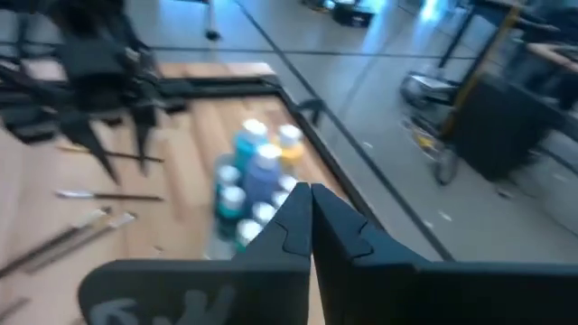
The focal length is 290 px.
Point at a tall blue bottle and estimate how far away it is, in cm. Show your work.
Location: (251, 136)
Endpoints: (234, 163), (261, 123)
Size in the image = √((261 − 234)² + (163 − 123)²) = 48 px
Physical size ≈ 7.3 cm
Distance from the camera = focal length × physical size / size in the image = 290 × 7.3 / 48 = 44.1 cm
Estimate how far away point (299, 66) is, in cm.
294.8
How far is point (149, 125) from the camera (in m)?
0.343
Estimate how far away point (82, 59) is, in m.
0.273
